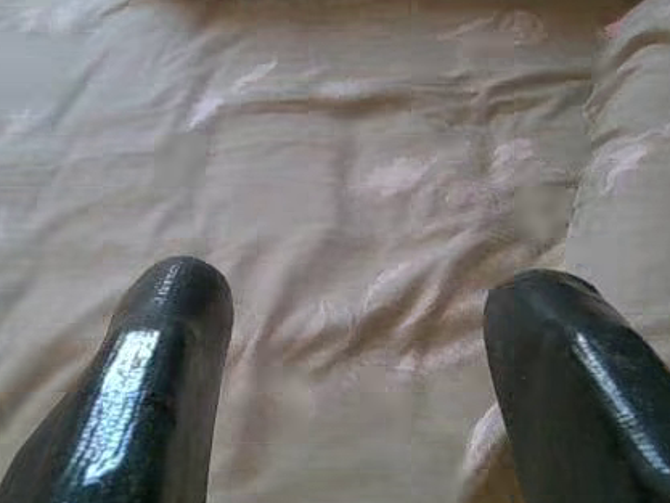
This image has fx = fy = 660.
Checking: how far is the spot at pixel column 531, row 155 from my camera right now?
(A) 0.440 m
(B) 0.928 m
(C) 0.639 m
C
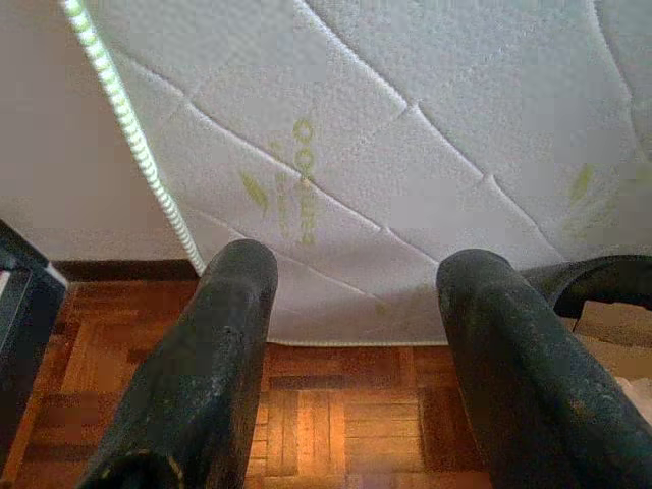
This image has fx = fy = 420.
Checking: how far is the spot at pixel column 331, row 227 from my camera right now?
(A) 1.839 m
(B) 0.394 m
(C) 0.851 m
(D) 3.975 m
B
